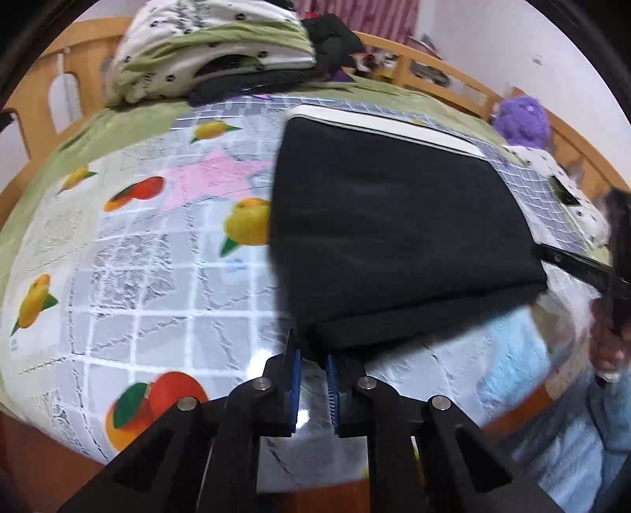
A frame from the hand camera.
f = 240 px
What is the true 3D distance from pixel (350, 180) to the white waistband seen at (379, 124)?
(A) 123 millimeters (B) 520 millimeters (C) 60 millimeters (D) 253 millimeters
(A)
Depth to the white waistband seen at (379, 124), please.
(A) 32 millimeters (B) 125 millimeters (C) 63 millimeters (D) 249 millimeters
(D)
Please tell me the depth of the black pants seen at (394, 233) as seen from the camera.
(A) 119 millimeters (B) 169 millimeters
(B)
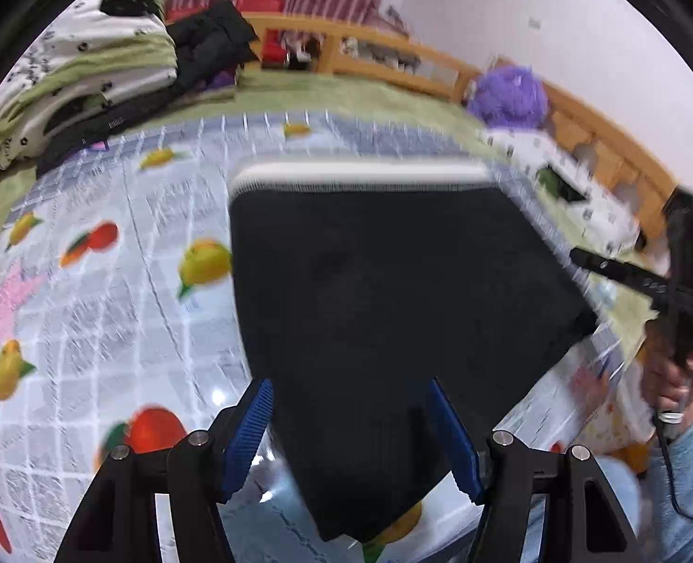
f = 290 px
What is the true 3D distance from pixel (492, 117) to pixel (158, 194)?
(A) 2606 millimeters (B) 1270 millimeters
(B)
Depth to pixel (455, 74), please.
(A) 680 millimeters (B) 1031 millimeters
(B)
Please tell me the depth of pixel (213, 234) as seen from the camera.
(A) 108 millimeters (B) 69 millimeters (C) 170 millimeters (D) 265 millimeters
(D)
